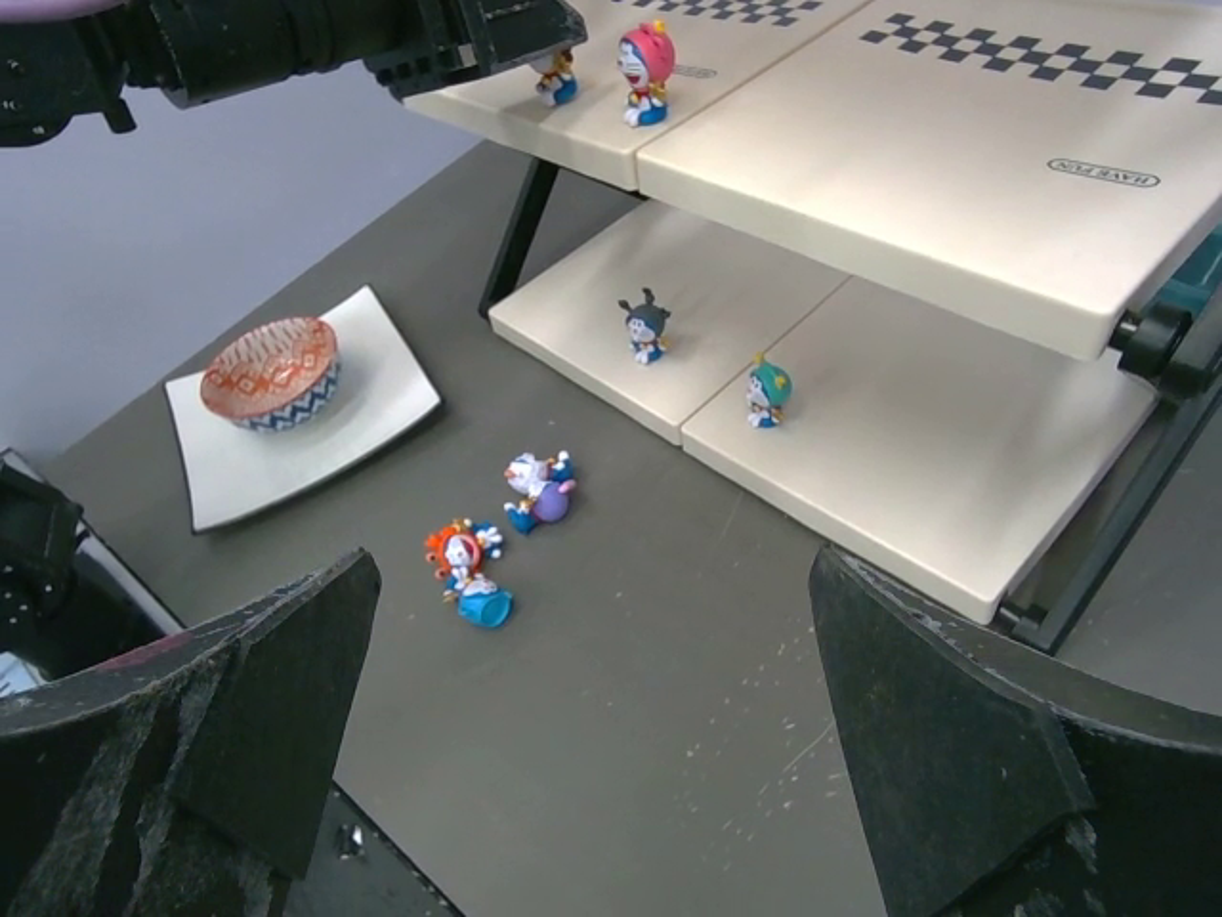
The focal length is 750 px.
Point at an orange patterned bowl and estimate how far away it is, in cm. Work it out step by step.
Location: (273, 377)
Endpoints: (209, 410), (337, 346)
Apparent size = sqrt((337 - 209)^2 + (410 - 346)^2) = 143 px
True size ≈ 11.4 cm
Depth = focal length * true size / apparent size = 750 * 11.4 / 143 = 59.8 cm
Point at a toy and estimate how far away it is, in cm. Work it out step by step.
Location: (646, 48)
Endpoints: (623, 74), (671, 74)
Apparent size = 671 - 623 = 48 px
True size ≈ 2.4 cm
Depth = focal length * true size / apparent size = 750 * 2.4 / 48 = 37.5 cm
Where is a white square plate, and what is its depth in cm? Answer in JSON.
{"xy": [243, 472], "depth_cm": 60.6}
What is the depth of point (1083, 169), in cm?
30.5
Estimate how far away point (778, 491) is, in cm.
48.5
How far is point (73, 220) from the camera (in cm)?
67.5
